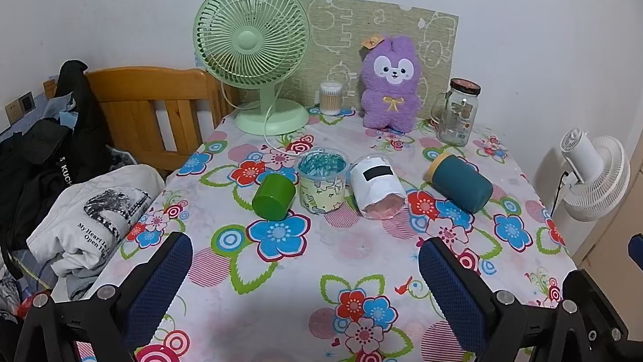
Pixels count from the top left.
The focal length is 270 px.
will need to grip the green cup at (273, 196), how wide is it
Tell me briefly.
2.0 inches wide.
Give an estimate of the distance between the green cup at (273, 196) and the green fan at (252, 56). Tell me briefly.
~10.2 inches
For my depth test, please say which of the cotton swab jar and the teal cup at (457, 182) is the farther object. Answer in a sentence.
The cotton swab jar sits farther back.
What is the Euclidean distance between the purple plush at (390, 89) and the cotton swab jar at (330, 98)? Tell me briefly.
approx 6.0 inches
Which one's further back, the green cup at (273, 196) or the floral tablecloth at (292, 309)? Answer in a sentence.
It would be the green cup.
